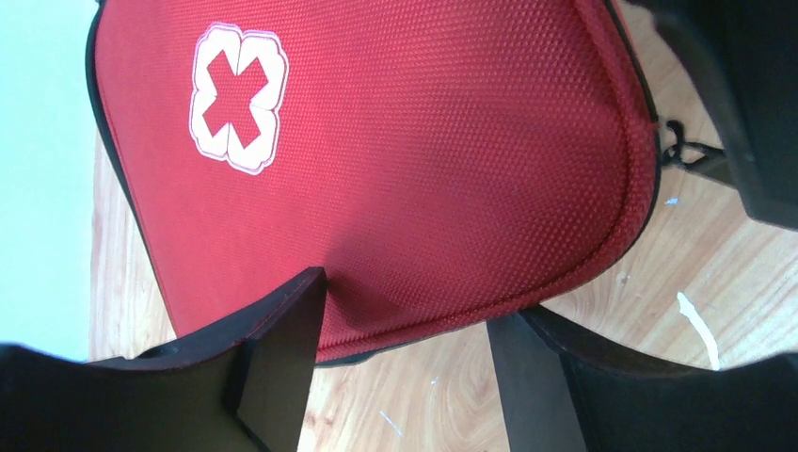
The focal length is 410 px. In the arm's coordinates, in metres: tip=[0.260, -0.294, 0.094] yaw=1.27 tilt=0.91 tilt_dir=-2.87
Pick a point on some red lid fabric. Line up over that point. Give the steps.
Red lid fabric: at (403, 143)
Where the gripper would land: (404, 280)
Offset right in the image ~ 0.015 m
Offset up in the image ~ 0.047 m
Image right, in the arm's axes = (cos(yaw), sin(yaw)) = (cos(1.27), sin(1.27)) = (0.296, 0.955)
Image up, in the arm's axes = (-sin(yaw), cos(yaw)) = (-0.955, 0.296)
Move = offset right * image right + offset up * image up = 0.015 * (0.296, 0.955) + 0.047 * (-0.955, 0.296) = (-0.040, 0.028) m
New position = tip + move = (0.260, -0.294) + (-0.040, 0.028) = (0.220, -0.266) m
Length of the move = sqrt((-0.040)**2 + 0.028**2) = 0.049 m
Lined up already (within 0.02 m)? 0.049 >= 0.02, so no
